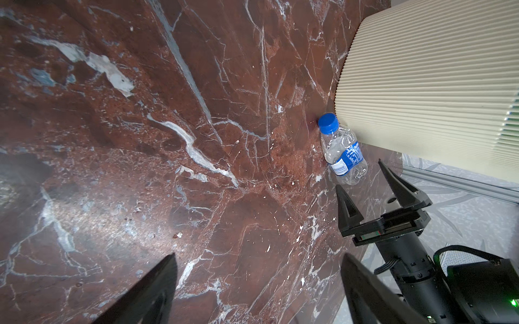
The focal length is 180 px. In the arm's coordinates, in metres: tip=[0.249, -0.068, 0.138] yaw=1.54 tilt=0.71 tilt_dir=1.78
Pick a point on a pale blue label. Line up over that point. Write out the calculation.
Pale blue label: at (352, 158)
Going straight down, the gripper lands at: (176, 183)
Offset right in the picture ≈ 0.292 m
Offset up in the picture ≈ -0.019 m (measured in the arm's xy plane; from this camera angle, the point appears above the landing spot)
Picture right, in the arm's axes = (cos(yaw), sin(yaw)) = (cos(1.54), sin(1.54)) = (0.031, 1.000)
Picture up, in the arm's axes = (-sin(yaw), cos(yaw)) = (-1.000, 0.031)
Move = offset right · picture right + offset up · picture up = 0.292 · (0.031, 1.000) + (-0.019) · (-1.000, 0.031) = (0.028, 0.291) m
New position = tip + move = (0.249, -0.068) + (0.028, 0.291) = (0.277, 0.223) m
Distance to move = √(0.028² + 0.291²) = 0.292 m
Lined up before moving (within 0.02 m)? 0.292 ≥ 0.02, so no
